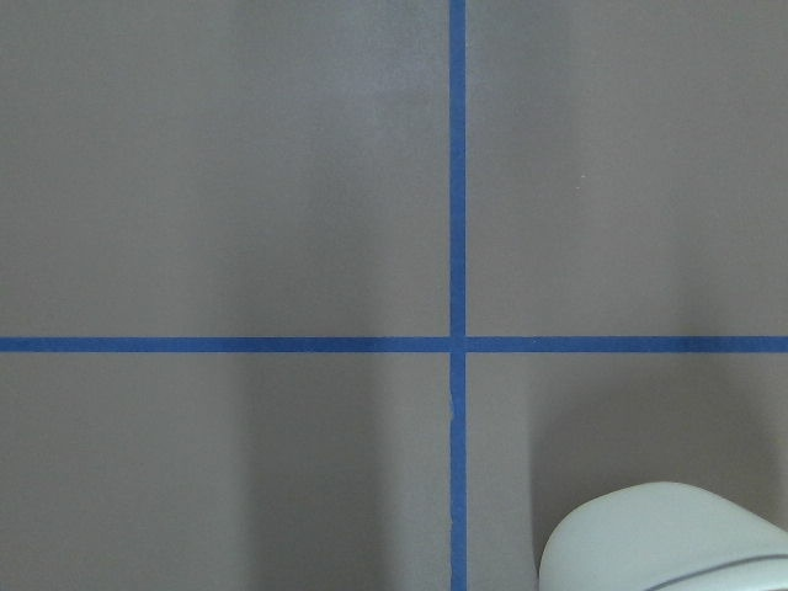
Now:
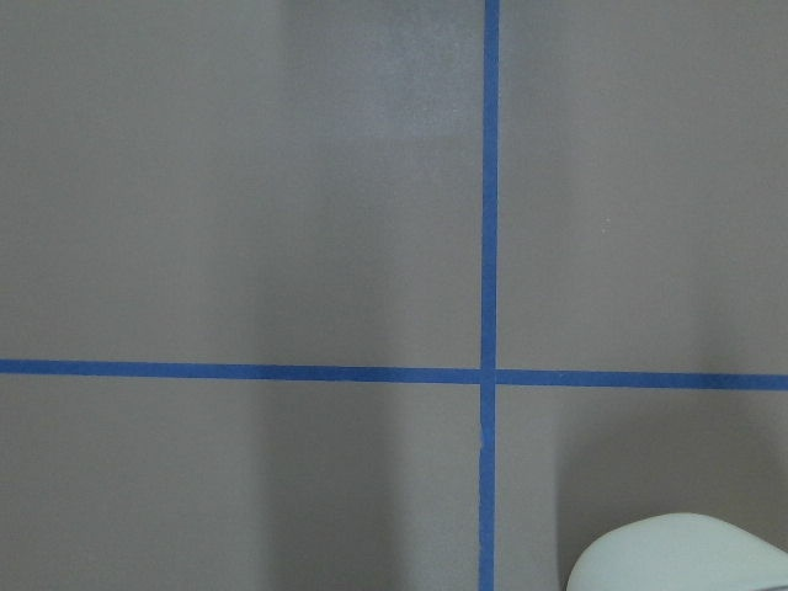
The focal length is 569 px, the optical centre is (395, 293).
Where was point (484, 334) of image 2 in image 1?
[453, 300]
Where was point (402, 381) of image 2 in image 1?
[367, 350]
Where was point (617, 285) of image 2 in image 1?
[592, 245]
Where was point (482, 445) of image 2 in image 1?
[452, 415]
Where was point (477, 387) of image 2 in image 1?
[447, 355]
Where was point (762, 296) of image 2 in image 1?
[745, 254]
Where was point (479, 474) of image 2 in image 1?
[450, 446]
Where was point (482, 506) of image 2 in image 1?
[453, 479]
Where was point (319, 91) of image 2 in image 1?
[275, 45]
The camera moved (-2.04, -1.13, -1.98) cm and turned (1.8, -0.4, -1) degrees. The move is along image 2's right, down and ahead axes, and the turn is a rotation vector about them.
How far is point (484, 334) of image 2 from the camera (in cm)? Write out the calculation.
In image 1: (453, 300)
Lens distortion: small
Without the rotation = (453, 300) rotated by (-1.8, 0.4, 1) degrees = (457, 319)
Parallax in x = 457 - 484 = -27 px
Pixels from centre = 457 - 395 = 62 px
Depth = (focal length * move right - pixels from centre * move ahead) / parallax = (569 * (-2.04) - 62 * (-1.98)) / (-27) = (-1160.76 - (-122.76)) / (-27) = -1038 / (-27) = 38.4 cm
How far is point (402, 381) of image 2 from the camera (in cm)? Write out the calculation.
In image 1: (367, 350)
Lens distortion: small
Without the rotation = (367, 350) rotated by (-1.8, 0.4, 1) degrees = (370, 368)
Parallax in x = 370 - 402 = -32 px
Pixels from centre = 370 - 395 = -25 px
Depth = (focal length * move right - pixels from centre * move ahead) / parallax = (569 * (-2.04) - (-25) * (-1.98)) / (-32) = (-1160.76 - 49.5) / (-32) = -1210.26 / (-32) = 37.8 cm
